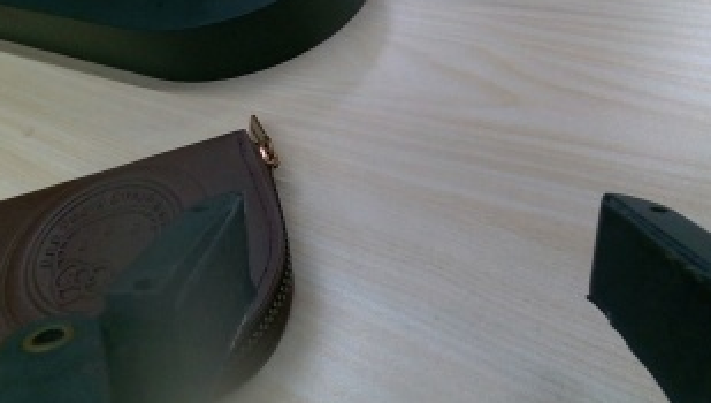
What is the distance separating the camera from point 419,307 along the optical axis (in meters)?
0.154

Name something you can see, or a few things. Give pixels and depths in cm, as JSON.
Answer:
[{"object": "embossed round stamp", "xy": [86, 261], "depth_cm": 15.1}]

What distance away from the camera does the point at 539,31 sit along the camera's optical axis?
0.712 ft

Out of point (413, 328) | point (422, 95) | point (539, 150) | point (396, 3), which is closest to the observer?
point (413, 328)

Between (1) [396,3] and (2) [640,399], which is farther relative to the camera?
(1) [396,3]

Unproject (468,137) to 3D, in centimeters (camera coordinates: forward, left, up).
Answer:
(18.9, -4.3, 2.5)

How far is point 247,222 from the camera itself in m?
0.150

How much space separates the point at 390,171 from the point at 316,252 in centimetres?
4.1

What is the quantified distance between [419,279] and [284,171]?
7.0 cm

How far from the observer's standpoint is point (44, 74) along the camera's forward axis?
267 millimetres

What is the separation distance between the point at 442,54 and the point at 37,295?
0.175 meters

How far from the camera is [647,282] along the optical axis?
8.1 cm

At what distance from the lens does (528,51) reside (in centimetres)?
21.1

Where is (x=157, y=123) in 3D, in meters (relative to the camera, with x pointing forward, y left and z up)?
(0.226, 0.088, 0.035)

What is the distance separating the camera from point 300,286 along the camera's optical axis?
0.165 m

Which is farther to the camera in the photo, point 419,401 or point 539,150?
point 539,150

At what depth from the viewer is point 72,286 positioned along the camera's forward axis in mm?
146

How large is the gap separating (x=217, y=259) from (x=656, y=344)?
2.88 inches
